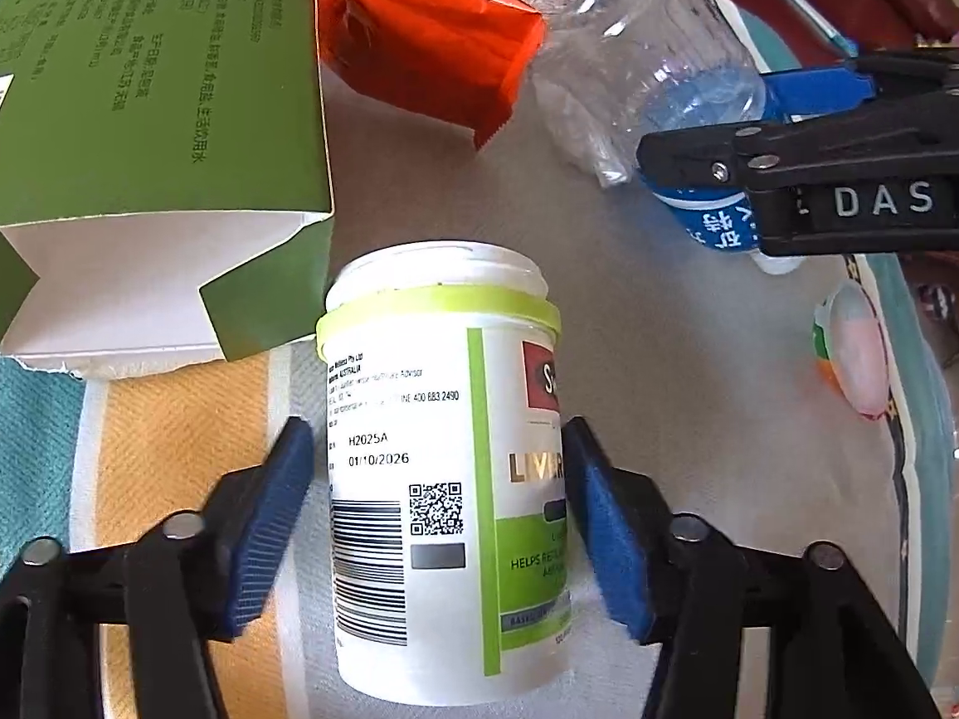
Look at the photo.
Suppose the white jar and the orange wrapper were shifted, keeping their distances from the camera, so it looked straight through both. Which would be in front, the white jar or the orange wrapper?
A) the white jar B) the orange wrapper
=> A
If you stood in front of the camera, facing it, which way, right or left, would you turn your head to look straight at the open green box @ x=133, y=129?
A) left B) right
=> B
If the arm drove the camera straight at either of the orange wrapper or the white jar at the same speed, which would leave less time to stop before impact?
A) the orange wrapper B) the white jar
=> B
